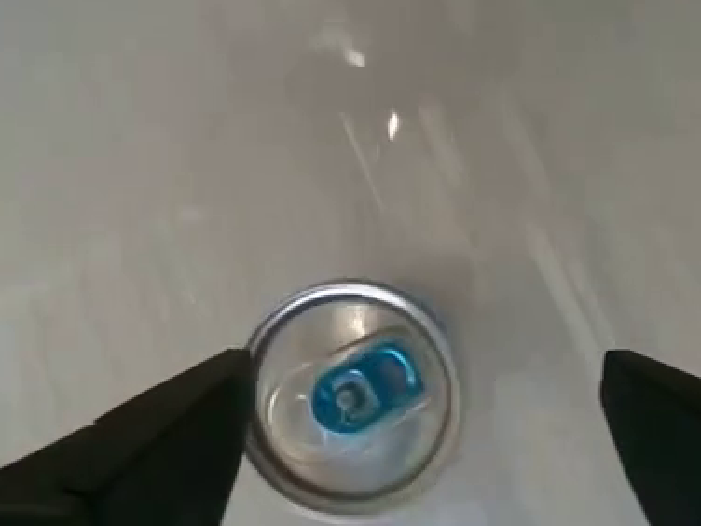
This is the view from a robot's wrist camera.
Q: I'm trying to aim at the blue-banded can near x=332, y=470 — tell me the sideways and up/down shift.
A: left 3.2 centimetres, down 11.6 centimetres
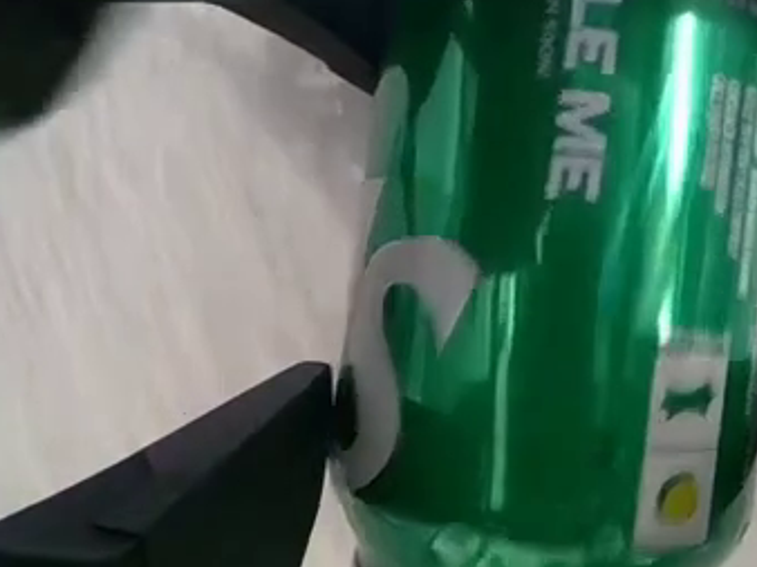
Q: I'm trying to aim at the green can near x=549, y=384 — tell me the sideways and up/down shift.
A: left 0.3 centimetres, up 1.5 centimetres
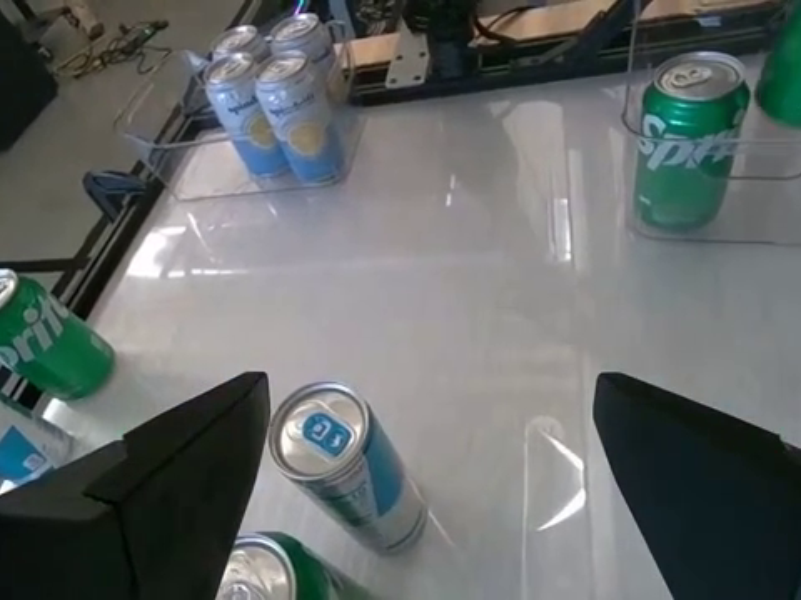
Q: I'm trying to aim at the soda can near x=329, y=444 — tell me the sideways and up/down shift.
A: left 3.9 centimetres, down 9.1 centimetres
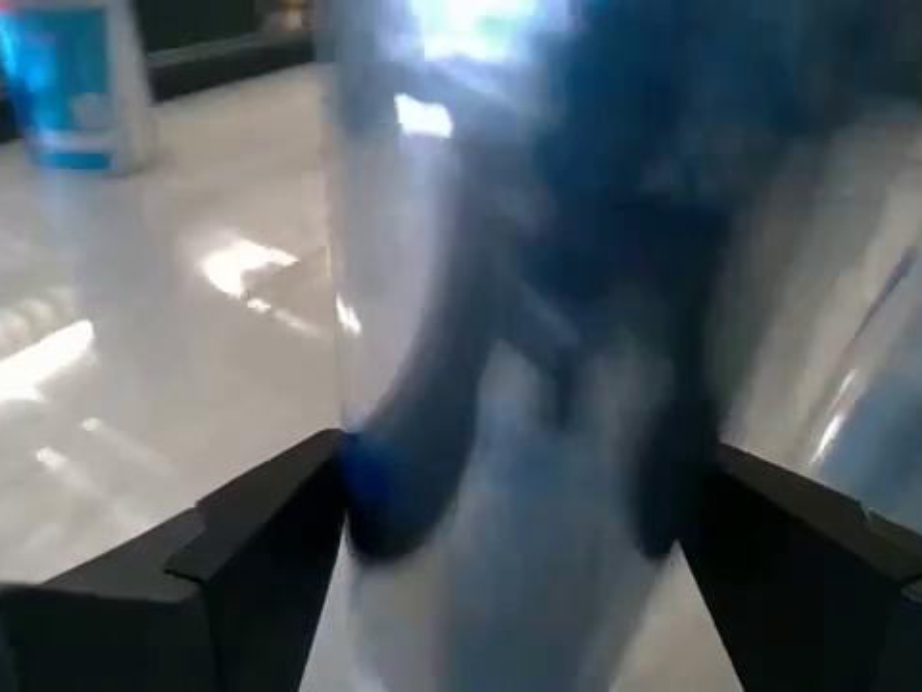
Q: I'm trying to aim at the blue-banded can near x=64, y=41 — tell me the sideways and up/down shift.
A: left 16.0 centimetres, up 8.6 centimetres
